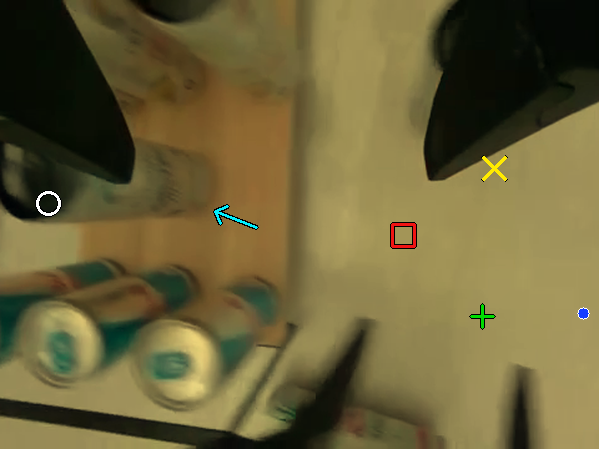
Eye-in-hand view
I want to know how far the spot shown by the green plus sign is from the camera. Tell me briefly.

Close to 0.357 m.

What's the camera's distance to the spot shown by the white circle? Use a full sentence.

The camera is 0.217 m from the spot shown by the white circle.

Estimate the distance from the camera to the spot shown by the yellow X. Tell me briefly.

About 0.348 m.

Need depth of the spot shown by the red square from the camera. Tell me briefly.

It's 0.367 m away.

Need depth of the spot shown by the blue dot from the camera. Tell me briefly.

0.340 m or so.

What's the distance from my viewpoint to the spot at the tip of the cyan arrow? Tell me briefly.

Close to 0.353 m.

